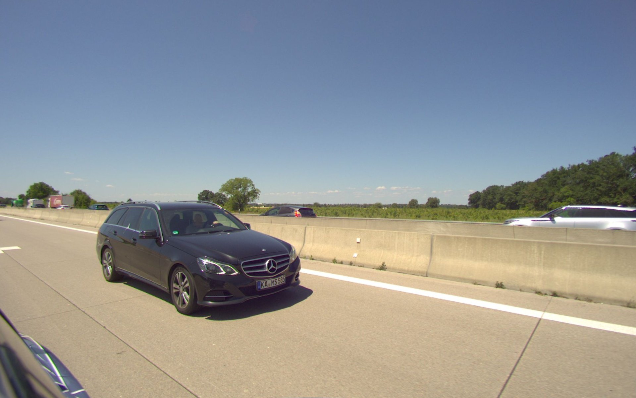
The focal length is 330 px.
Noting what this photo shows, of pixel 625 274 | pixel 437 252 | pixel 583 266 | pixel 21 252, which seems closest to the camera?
pixel 625 274

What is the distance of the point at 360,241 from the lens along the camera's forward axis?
7.77 meters

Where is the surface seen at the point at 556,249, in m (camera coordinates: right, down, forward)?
(3.90, 0.81, 5.31)

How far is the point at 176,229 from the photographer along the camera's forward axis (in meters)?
7.32

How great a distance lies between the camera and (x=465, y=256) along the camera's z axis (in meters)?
6.18

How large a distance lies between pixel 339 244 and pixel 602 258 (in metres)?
4.87

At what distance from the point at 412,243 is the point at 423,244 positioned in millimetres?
224

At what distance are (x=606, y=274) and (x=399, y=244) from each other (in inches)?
131

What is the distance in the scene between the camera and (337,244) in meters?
8.11

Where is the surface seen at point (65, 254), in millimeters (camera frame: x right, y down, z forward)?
(-7258, 1623, 9675)

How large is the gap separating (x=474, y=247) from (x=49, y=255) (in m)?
11.4

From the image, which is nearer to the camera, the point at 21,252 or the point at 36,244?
the point at 21,252

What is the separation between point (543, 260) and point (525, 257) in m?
0.25

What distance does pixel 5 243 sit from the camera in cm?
1277

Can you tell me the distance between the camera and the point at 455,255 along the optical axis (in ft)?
20.7

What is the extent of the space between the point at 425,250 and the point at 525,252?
173 cm

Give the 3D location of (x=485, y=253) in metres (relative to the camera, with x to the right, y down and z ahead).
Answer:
(3.11, 0.98, 5.98)

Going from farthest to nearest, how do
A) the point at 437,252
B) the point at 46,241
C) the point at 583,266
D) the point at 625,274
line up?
the point at 46,241 → the point at 437,252 → the point at 583,266 → the point at 625,274

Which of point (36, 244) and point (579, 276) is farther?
point (36, 244)

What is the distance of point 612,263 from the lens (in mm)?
4847

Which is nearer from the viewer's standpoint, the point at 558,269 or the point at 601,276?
the point at 601,276

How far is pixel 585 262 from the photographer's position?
5.08 metres

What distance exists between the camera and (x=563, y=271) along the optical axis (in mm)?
5231
